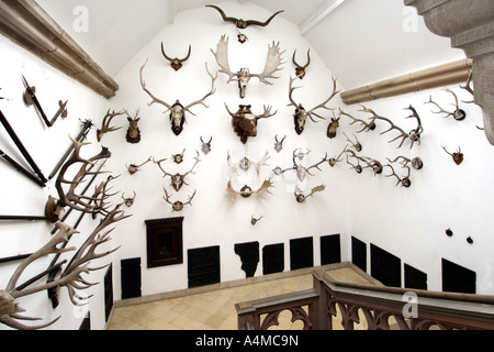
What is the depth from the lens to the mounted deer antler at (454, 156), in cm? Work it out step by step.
Opposite edges: (442, 145), (459, 165)
Real size across the line of sight ~ 27.2 cm
Apparent size = sqrt((459 - 442)**2 + (165 - 145)**2) = 26 px
Focal length ~ 250 px
Distance = focal length * real size / apparent size = 250 * 27.2 / 26 = 261.5 cm
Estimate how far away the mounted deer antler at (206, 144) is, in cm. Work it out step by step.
Opposite edges: (211, 136), (205, 154)
Real size across the line of sight ~ 28.7 cm
Apparent size = sqrt((211 - 205)**2 + (154 - 136)**2) = 19 px
Distance = focal length * real size / apparent size = 250 * 28.7 / 19 = 377.6 cm
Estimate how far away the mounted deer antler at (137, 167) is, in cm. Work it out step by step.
Opposite edges: (127, 169), (152, 160)
Real size across the line of sight ~ 35.8 cm
Apparent size = sqrt((152 - 127)**2 + (169 - 160)**2) = 27 px
Distance = focal length * real size / apparent size = 250 * 35.8 / 27 = 331.5 cm
